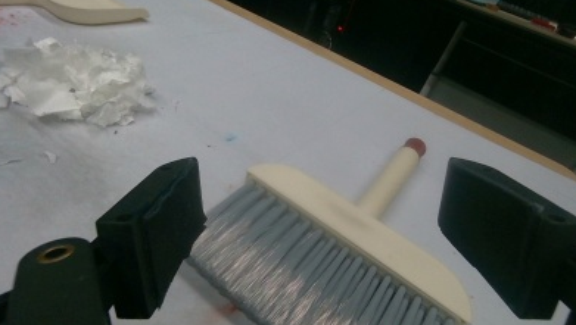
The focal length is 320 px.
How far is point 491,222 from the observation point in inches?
3.11

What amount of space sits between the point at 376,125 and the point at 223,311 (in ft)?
0.873

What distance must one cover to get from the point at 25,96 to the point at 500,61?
5.422 feet

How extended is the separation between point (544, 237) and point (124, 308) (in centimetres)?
9.1

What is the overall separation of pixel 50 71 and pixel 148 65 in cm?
11.1

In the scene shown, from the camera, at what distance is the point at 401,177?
0.914 ft

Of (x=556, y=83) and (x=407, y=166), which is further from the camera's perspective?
(x=556, y=83)

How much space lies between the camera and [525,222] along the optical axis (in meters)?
0.070

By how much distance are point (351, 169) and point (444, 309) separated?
5.52 inches

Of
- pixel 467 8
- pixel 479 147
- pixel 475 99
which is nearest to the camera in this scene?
pixel 479 147

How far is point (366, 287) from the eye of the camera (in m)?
0.180

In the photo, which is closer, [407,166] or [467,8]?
[407,166]

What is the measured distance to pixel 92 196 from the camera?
0.659ft

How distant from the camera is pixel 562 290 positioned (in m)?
0.066

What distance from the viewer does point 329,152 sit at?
0.301 metres

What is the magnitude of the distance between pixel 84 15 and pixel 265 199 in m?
0.332

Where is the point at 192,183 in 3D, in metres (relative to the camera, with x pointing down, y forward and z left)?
(0.006, 0.092, 0.027)

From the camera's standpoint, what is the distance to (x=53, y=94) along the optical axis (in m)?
0.246

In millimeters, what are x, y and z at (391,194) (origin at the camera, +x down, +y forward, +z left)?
(27, 261, -85)

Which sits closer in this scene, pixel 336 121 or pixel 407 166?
pixel 407 166

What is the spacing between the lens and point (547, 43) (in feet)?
3.400

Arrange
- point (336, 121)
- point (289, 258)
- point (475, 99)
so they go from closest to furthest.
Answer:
1. point (289, 258)
2. point (336, 121)
3. point (475, 99)

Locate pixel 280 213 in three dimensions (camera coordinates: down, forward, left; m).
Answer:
(0.034, 0.211, 0.005)
